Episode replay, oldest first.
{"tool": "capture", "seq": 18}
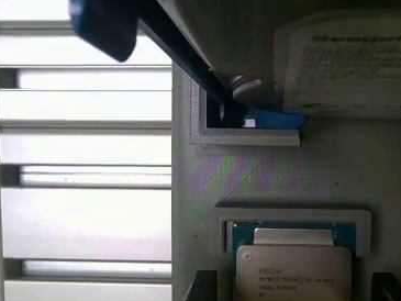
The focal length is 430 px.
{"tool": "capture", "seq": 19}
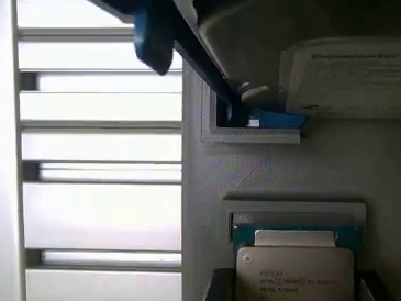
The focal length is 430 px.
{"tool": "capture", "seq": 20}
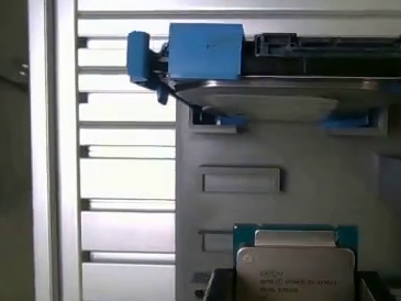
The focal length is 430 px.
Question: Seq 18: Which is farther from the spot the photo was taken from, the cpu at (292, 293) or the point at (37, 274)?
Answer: point at (37, 274)

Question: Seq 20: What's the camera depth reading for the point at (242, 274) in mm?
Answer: 141

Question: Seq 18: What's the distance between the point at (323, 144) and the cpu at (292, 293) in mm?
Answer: 56

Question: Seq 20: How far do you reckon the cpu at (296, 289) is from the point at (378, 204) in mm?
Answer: 181

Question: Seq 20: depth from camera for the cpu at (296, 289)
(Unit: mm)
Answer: 136

